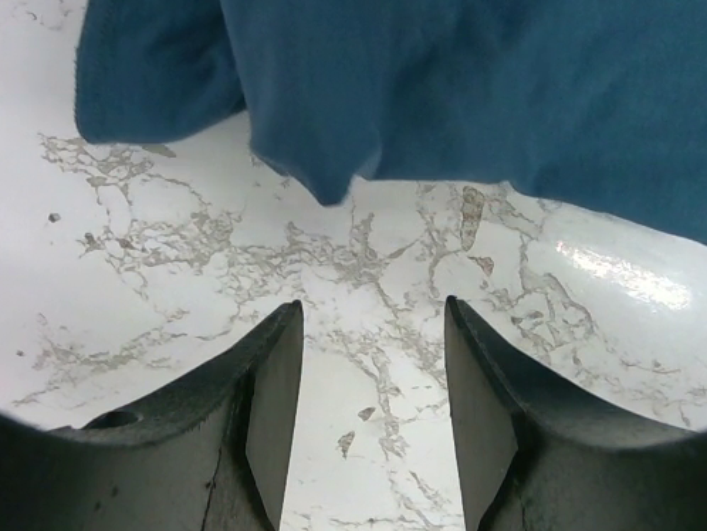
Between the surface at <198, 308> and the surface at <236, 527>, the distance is 0.186 m.
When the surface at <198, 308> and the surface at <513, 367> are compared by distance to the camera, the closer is the surface at <513, 367>.
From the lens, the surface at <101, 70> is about 0.198 m away.
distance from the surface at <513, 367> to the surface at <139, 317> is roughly 0.214 m
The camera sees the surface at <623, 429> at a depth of 0.067 m.
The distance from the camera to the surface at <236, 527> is 0.084 m.
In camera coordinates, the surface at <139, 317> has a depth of 0.268 m.
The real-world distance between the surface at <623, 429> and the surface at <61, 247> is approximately 0.259 m.
